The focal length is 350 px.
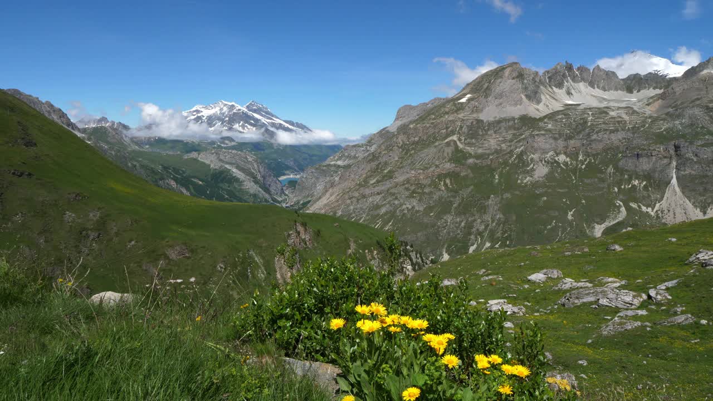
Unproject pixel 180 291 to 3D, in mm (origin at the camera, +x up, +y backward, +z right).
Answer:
(-2596, -10047, -5056)

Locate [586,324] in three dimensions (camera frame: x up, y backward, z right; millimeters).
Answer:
(-16773, -47406, 31171)

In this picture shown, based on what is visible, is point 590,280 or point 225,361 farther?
point 590,280

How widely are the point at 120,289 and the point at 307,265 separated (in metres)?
4.79

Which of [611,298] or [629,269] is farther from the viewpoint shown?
[629,269]

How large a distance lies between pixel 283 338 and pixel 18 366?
4388mm

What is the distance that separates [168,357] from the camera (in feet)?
14.6

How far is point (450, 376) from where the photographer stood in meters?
5.57

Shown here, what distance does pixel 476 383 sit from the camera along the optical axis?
4.95 metres

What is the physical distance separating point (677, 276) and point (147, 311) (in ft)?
270

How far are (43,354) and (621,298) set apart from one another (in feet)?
222

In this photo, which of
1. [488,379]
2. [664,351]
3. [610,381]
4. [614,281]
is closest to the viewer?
[488,379]

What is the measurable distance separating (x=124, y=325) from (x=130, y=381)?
2.29 m

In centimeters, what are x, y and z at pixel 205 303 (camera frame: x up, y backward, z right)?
(-265, -905, -391)

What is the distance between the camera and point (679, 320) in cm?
4266

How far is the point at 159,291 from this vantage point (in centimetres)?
962

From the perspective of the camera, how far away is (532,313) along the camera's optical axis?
57.8m

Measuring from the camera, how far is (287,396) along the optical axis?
4.34m

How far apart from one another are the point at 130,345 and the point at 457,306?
243 inches

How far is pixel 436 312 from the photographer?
7.39 m

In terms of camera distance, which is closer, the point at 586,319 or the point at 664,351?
the point at 664,351

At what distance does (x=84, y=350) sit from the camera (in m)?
4.15

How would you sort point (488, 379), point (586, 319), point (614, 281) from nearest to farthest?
point (488, 379)
point (586, 319)
point (614, 281)
